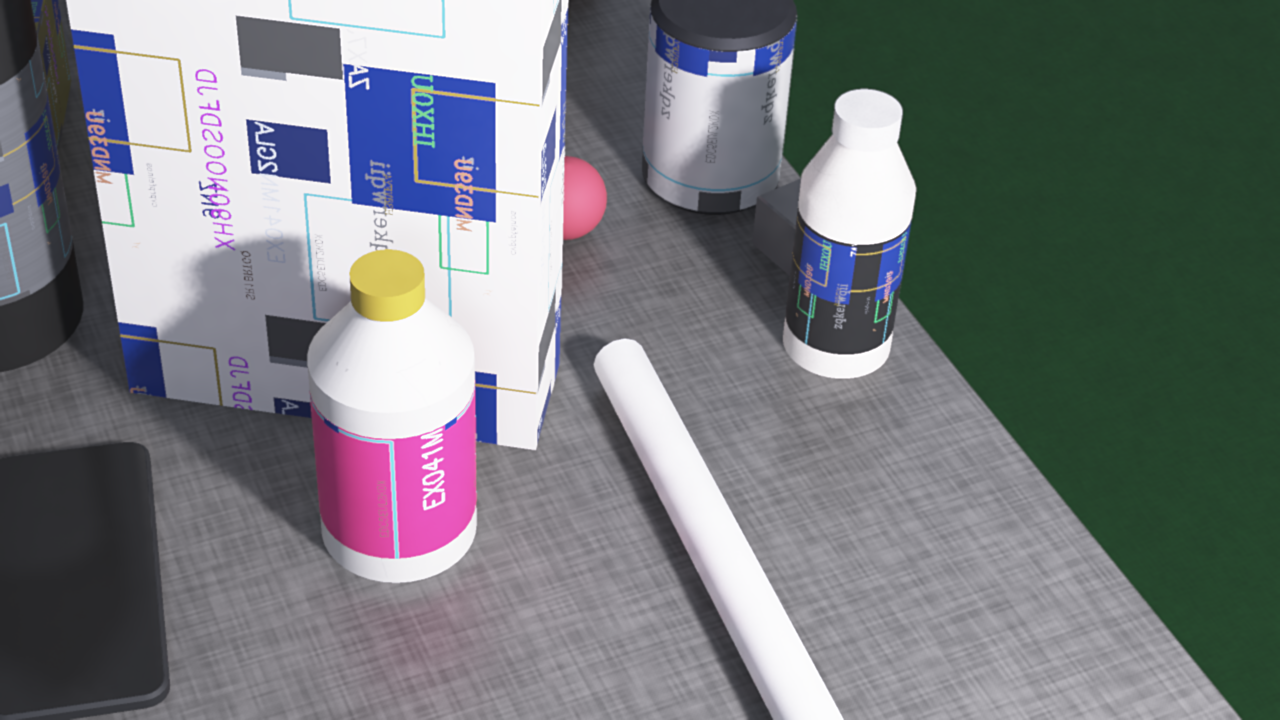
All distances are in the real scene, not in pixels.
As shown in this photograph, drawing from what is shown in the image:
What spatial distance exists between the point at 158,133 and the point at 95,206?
225 mm

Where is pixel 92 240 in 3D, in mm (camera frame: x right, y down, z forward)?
(-278, -61, 1089)

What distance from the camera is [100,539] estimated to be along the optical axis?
3.040ft

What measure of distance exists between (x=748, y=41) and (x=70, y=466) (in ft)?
1.253

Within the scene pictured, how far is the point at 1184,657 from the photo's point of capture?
0.914 m

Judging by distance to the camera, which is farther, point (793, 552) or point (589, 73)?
point (589, 73)

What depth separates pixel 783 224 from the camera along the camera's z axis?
1077 mm

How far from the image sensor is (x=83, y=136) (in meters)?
1.154

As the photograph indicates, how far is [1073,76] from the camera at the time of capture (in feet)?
9.583

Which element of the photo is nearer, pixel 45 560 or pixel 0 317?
pixel 45 560

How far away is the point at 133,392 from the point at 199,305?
71 mm

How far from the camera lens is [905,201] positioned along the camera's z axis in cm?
97.8

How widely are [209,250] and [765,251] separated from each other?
0.300m

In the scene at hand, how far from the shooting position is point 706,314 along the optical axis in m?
1.067

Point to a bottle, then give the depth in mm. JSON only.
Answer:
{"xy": [850, 242], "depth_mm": 980}

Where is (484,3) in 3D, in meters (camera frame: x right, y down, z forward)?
(-0.060, -0.138, 0.831)

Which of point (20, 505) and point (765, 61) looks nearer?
point (20, 505)

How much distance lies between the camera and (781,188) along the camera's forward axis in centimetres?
109.2
